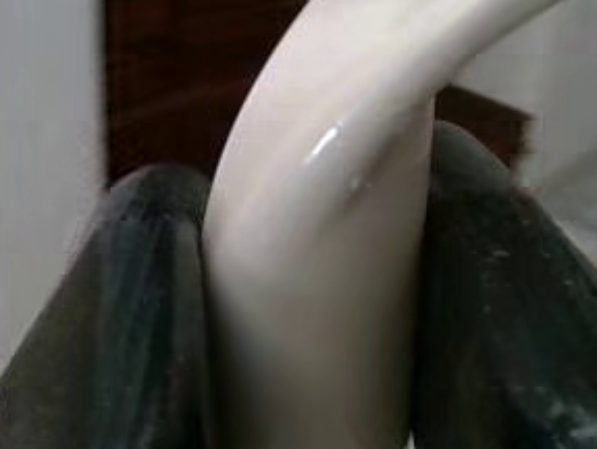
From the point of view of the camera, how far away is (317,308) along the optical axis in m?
0.069

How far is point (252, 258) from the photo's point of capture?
68 millimetres

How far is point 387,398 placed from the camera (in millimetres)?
80

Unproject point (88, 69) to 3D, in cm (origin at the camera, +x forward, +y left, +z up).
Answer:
(80.7, 20.6, 15.2)

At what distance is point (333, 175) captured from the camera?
6.5 centimetres

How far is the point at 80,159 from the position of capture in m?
0.836

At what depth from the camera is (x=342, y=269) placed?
0.221ft

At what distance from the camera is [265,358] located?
0.072 m

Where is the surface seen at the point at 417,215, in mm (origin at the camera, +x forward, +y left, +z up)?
(67, -9, 1)

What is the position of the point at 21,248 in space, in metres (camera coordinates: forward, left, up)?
(0.823, 0.278, -0.024)

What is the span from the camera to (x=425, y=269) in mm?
71

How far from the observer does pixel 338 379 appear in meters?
0.074
